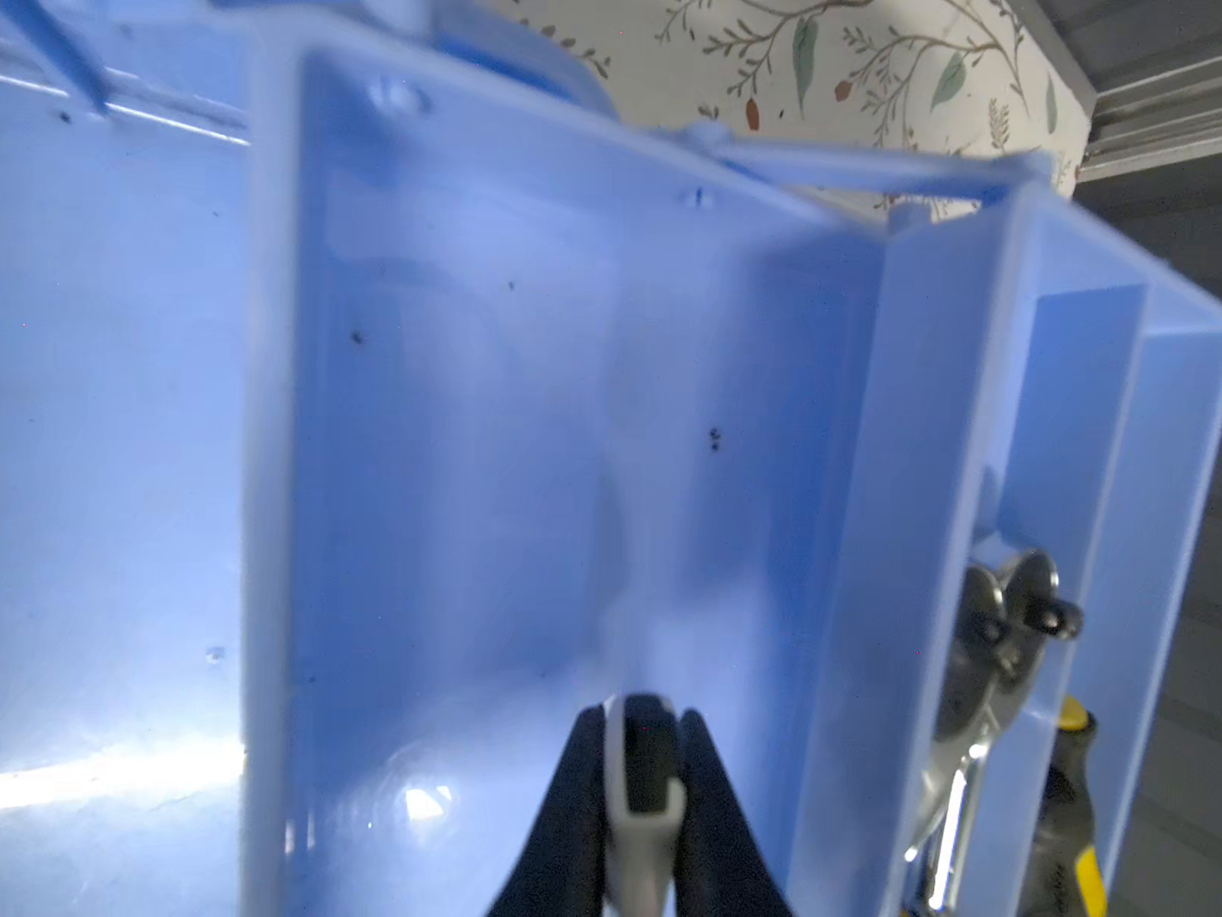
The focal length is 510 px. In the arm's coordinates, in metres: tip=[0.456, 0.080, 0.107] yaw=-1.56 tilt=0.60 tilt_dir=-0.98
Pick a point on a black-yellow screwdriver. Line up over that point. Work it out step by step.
Black-yellow screwdriver: pixel (1065, 800)
Going straight down, the gripper lands at: (592, 685)
Offset right in the picture ≈ 0.110 m
Offset up in the picture ≈ -0.038 m
Picture right, in the arm's axes = (cos(yaw), sin(yaw)) = (cos(-1.56), sin(-1.56)) = (0.011, -1.000)
Picture up, in the arm's axes = (-sin(yaw), cos(yaw)) = (1.000, 0.011)
Move = offset right * picture right + offset up * picture up = 0.110 * (0.011, -1.000) + (-0.038) * (1.000, 0.011) = (-0.037, -0.110) m
Goal = tip + move = (0.456, 0.080) + (-0.037, -0.110) = (0.419, -0.030) m
Length of the move = sqrt((-0.037)^2 + (-0.110)^2) = 0.116 m
Lined up before moving (within 0.02 m)? 0.116 >= 0.02, so no
